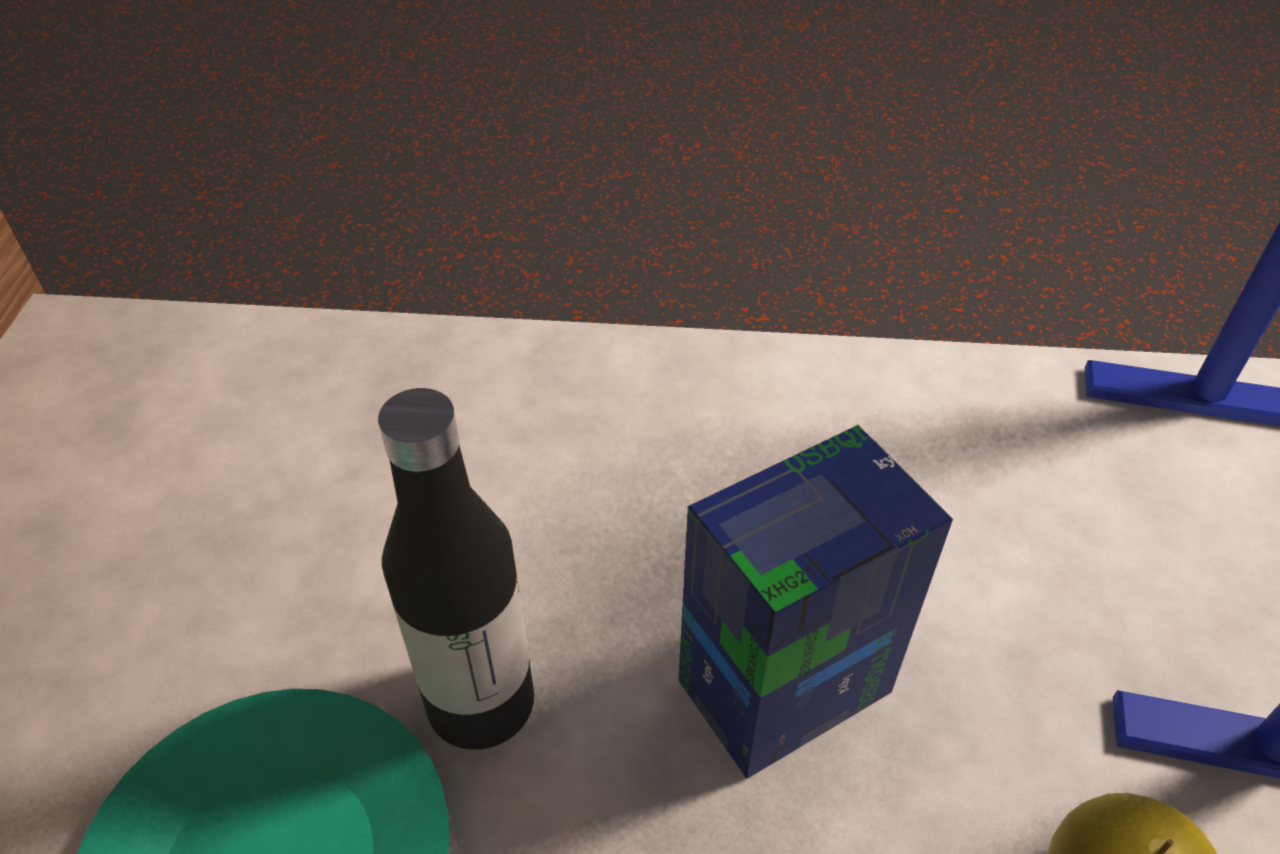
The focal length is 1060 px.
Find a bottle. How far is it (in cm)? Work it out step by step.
Pixel: (452, 580)
Endpoints: (385, 578), (513, 558)
Apparent size = sqrt((513 - 385)^2 + (578 - 558)^2) = 130 px
Actual size ≈ 5.7 cm
Depth = focal length * actual size / apparent size = 1060 * 5.7 / 130 = 46.5 cm
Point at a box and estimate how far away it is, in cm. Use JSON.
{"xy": [804, 594], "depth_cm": 44.9}
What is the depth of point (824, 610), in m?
0.47
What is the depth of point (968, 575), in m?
0.65
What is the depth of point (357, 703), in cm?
57.2
